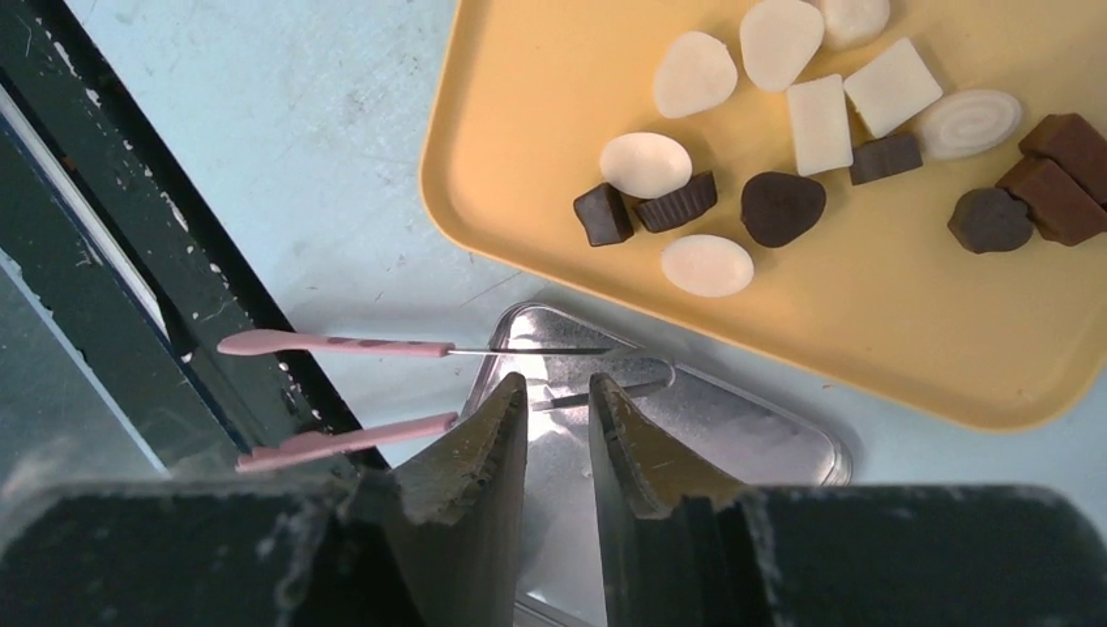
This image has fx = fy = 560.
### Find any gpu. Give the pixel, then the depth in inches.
Not in this picture

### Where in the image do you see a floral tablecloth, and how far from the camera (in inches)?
Not in the image

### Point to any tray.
(810, 353)

